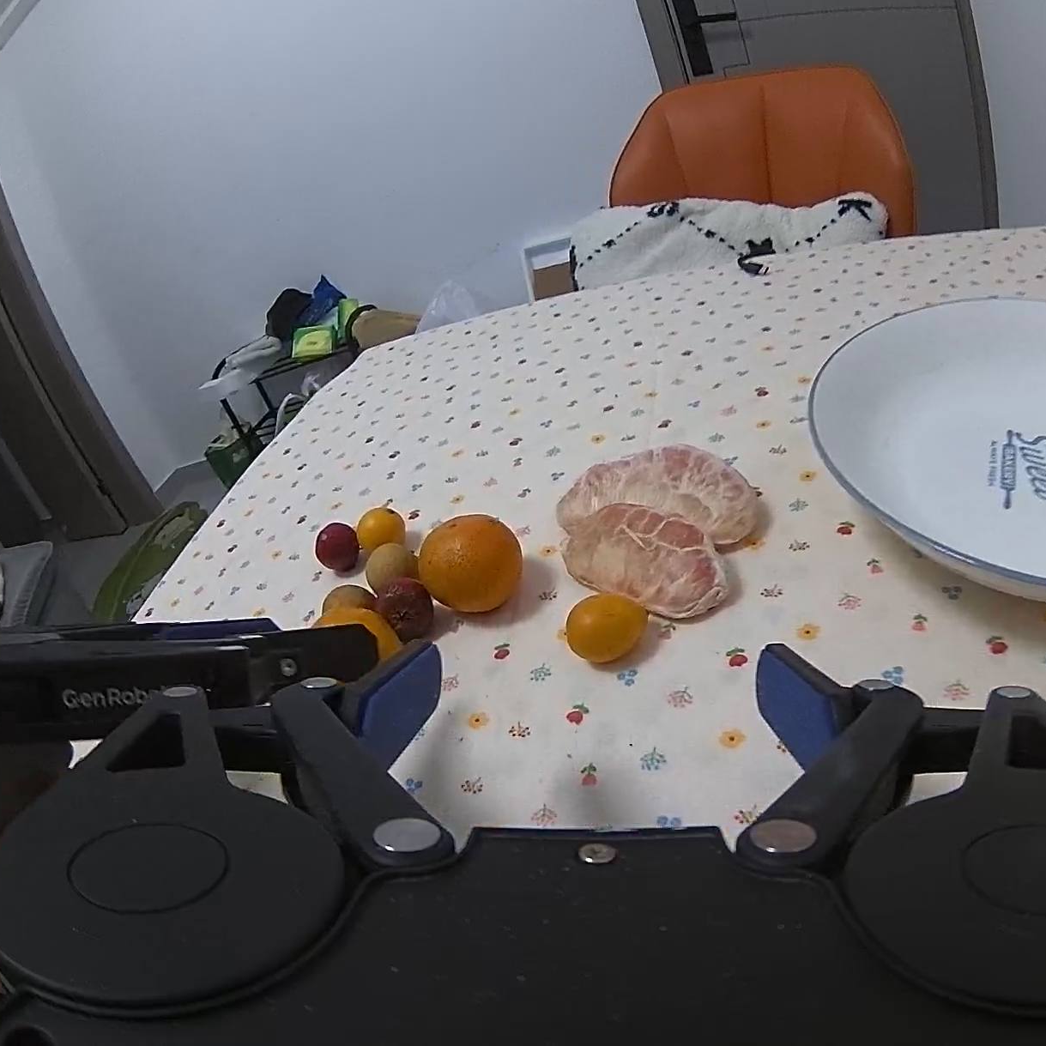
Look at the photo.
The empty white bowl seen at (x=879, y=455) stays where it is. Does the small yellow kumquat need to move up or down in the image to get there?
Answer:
up
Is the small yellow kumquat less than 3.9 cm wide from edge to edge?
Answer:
yes
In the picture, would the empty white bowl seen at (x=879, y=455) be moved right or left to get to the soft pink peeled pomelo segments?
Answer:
left
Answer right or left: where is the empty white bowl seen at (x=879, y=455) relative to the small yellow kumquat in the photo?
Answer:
right
